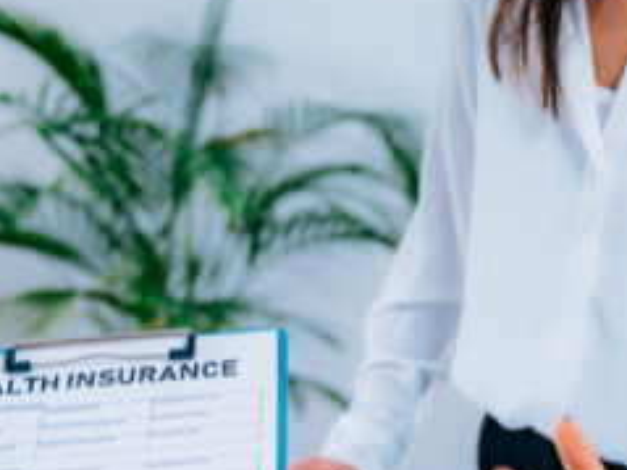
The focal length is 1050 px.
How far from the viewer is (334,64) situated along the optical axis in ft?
8.03

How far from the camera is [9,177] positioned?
2.75 meters

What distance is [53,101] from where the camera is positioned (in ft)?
8.87

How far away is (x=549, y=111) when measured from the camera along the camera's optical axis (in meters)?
1.23

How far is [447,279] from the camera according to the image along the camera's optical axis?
1414 millimetres

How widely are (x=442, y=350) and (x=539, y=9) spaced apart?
1.54 ft

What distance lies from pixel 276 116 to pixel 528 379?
52.3 inches

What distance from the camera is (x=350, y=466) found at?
1.22m

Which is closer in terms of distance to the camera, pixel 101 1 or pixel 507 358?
pixel 507 358

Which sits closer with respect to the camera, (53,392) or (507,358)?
(53,392)

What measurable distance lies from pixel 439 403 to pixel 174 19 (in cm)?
111

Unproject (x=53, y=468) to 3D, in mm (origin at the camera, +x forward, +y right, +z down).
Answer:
(770, -187, 170)

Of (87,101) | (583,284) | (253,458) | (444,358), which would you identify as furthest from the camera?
(87,101)

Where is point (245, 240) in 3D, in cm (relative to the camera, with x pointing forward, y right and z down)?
(244, -15, 1)

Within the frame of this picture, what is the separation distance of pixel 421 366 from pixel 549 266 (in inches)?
9.4

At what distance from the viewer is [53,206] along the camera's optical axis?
2.62 meters

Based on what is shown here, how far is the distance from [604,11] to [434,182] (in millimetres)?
313

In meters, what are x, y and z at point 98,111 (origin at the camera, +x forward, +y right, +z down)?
(2.25, -0.44, -0.25)

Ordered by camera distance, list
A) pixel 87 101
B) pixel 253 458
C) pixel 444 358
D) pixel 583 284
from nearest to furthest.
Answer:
1. pixel 253 458
2. pixel 583 284
3. pixel 444 358
4. pixel 87 101

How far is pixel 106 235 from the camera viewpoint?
2.32 metres

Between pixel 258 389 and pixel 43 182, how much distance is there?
205 cm

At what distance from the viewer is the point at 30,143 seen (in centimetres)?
272

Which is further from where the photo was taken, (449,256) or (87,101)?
(87,101)
